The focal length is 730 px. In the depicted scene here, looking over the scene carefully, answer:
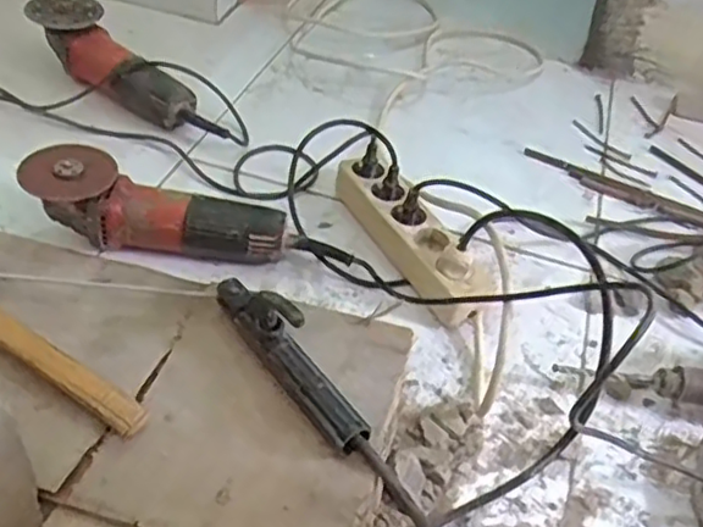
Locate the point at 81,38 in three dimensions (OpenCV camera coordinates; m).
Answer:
(-0.360, -0.300, 0.963)

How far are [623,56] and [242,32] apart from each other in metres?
0.606

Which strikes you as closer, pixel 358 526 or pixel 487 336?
pixel 358 526

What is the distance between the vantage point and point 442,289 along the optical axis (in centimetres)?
72.4

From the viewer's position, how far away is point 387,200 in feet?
2.641

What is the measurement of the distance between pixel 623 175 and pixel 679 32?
32.6cm

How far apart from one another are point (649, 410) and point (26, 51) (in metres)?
0.928

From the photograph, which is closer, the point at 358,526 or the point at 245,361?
the point at 358,526

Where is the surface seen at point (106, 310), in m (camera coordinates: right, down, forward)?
(-0.231, 0.044, 0.686)

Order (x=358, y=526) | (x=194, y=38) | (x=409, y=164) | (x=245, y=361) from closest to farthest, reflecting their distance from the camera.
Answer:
(x=358, y=526) < (x=245, y=361) < (x=409, y=164) < (x=194, y=38)

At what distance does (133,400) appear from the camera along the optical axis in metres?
0.590

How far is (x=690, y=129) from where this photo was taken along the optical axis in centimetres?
109.1

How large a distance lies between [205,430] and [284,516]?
10.3cm

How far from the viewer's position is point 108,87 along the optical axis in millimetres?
952

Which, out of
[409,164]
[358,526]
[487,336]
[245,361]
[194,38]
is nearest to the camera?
[358,526]

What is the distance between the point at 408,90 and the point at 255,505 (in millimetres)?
692

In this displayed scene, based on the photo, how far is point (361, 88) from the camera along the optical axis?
1.057m

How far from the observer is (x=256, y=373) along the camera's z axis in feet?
2.062

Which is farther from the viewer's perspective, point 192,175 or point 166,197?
point 192,175

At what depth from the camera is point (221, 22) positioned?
1.174 m

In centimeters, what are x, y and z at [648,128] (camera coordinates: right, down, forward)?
(42.7, -19.4, 106.8)

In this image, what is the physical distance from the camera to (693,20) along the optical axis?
3.682ft

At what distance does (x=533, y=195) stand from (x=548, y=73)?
0.288 metres
